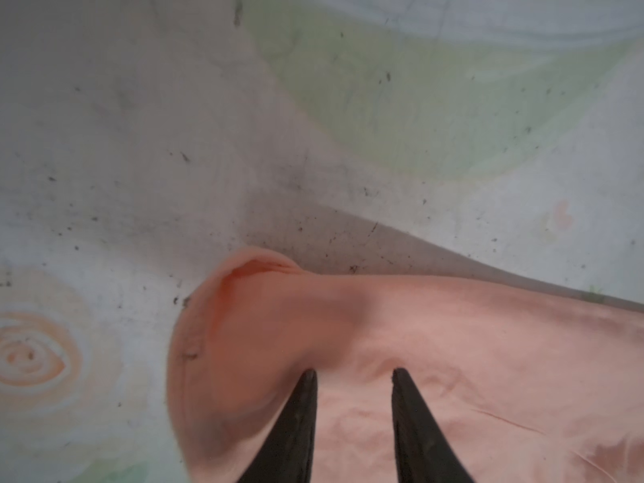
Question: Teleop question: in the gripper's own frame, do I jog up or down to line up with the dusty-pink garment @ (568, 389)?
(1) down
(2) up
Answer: 1

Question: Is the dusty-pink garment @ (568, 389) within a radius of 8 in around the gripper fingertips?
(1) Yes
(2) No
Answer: 1

